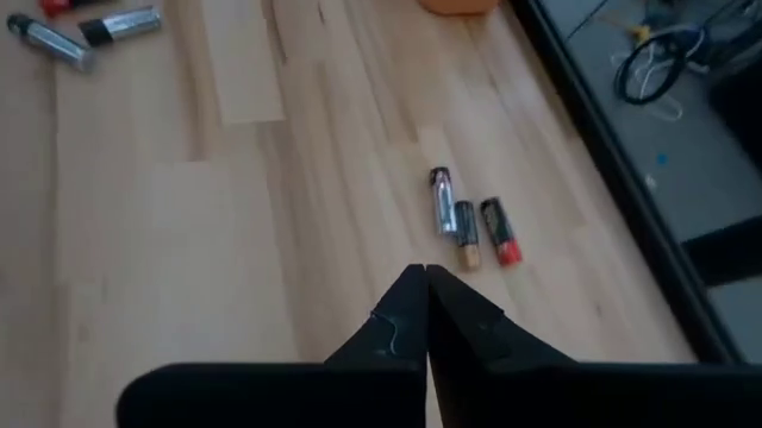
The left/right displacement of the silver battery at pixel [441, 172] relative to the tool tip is 29 mm to the right.
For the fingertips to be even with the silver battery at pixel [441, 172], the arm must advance 171 mm.
